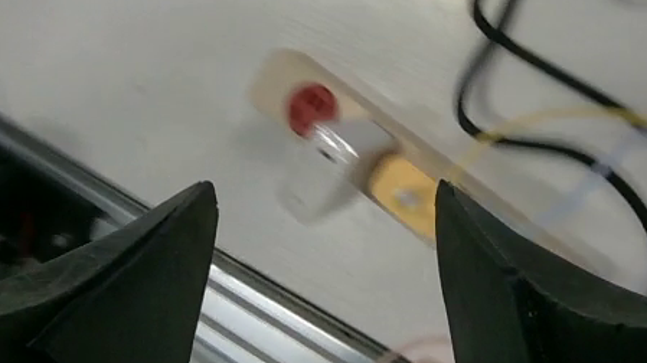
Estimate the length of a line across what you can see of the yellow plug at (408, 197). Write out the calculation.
Real size ≈ 2.8 cm
Edge pixels: (395, 216), (425, 175)
Size in pixels = √((425 - 395)² + (216 - 175)²) = 51 px
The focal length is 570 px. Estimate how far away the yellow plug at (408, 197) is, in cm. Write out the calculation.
Depth = focal length · real size / size in pixels = 570 · 2.8 / 51 = 31.3 cm
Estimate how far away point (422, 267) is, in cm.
38.7
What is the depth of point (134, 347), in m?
0.095
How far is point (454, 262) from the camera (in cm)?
12.1
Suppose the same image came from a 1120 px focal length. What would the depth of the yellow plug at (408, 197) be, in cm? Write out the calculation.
Depth = focal length · real size / size in pixels = 1120 · 2.8 / 51 = 61.5 cm
